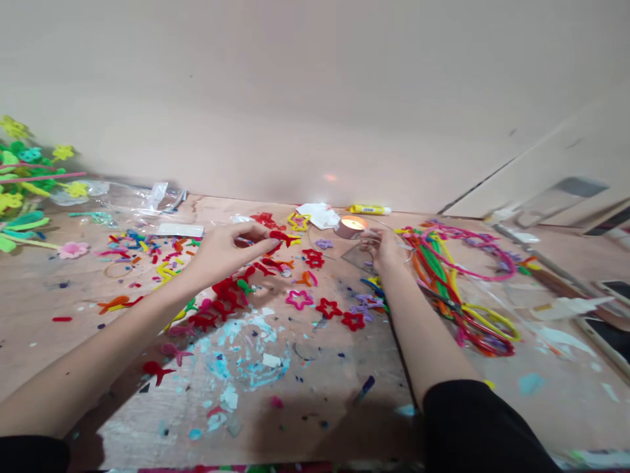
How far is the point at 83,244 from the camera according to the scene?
0.28 m

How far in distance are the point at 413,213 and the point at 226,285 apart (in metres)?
0.62

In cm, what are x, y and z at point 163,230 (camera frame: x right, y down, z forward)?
(-30.6, -1.7, 36.8)

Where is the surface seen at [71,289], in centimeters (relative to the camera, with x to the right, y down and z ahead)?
(-36.5, 10.7, 23.6)

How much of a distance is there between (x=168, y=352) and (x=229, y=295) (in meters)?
0.12

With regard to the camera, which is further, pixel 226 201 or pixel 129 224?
pixel 226 201

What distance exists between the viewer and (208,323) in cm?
26.7

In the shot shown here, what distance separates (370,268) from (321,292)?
13.8cm

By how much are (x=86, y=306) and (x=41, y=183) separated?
38.6 centimetres

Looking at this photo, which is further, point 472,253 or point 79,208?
point 472,253

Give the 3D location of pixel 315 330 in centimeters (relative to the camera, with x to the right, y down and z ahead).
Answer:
(-0.2, 18.6, 32.0)

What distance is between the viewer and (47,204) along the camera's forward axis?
0.32 meters

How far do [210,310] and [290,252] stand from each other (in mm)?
212

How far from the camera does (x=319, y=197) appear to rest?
62.0cm

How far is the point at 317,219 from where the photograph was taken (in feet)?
1.77

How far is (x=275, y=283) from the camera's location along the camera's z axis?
14.29 inches

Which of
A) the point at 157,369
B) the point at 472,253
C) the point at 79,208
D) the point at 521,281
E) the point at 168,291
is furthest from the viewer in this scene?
the point at 472,253

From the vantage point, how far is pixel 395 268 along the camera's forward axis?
402 mm

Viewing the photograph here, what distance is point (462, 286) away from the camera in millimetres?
497

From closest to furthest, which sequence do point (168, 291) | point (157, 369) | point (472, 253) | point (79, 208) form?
1. point (168, 291)
2. point (157, 369)
3. point (79, 208)
4. point (472, 253)

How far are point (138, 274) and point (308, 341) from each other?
304 millimetres

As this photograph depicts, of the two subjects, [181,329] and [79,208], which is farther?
[79,208]

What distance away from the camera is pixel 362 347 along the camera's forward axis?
1.069 ft
